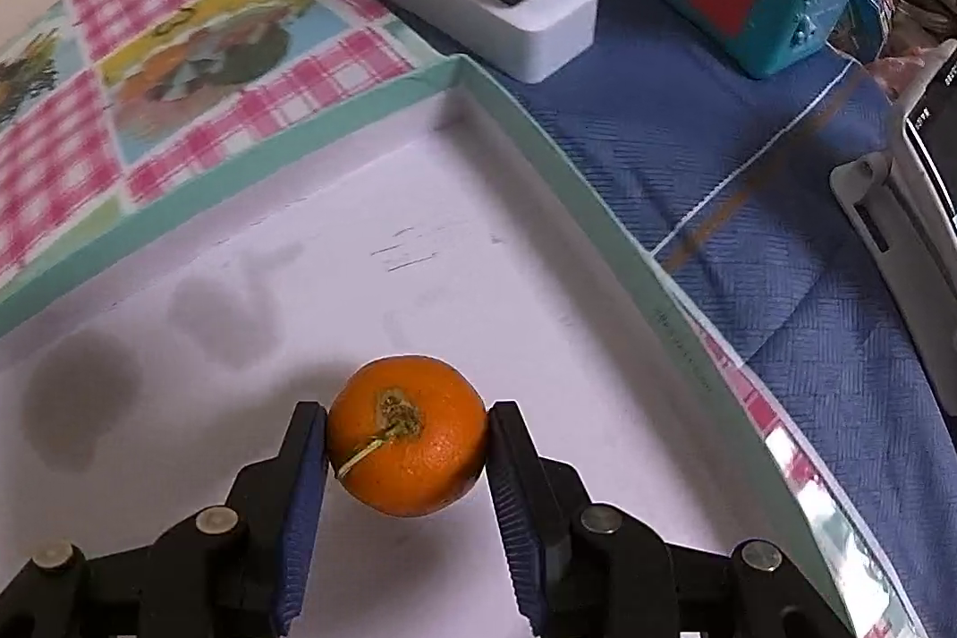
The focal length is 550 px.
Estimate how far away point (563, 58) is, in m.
0.204
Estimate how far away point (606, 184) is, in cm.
17.7
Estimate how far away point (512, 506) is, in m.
0.090
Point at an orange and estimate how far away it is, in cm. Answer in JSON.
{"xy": [405, 422], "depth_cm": 10.4}
